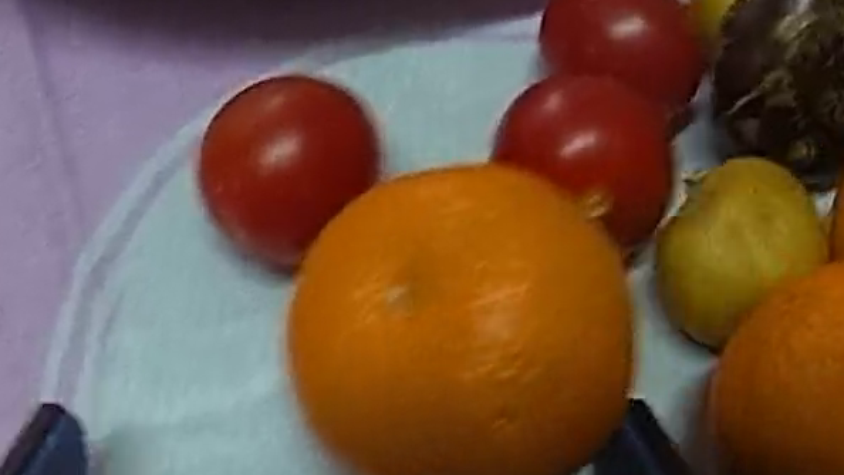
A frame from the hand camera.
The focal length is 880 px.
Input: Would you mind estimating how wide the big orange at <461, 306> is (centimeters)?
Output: It measures about 4.4 cm.
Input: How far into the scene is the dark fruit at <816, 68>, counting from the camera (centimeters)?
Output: 11.9 cm from the camera.
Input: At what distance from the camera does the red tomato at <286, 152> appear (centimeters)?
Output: Around 13.0 cm.
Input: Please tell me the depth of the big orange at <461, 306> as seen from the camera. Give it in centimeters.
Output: I'd estimate 9.8 cm.
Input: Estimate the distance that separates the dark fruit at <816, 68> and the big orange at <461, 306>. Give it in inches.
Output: Best guess: 2.8 in.
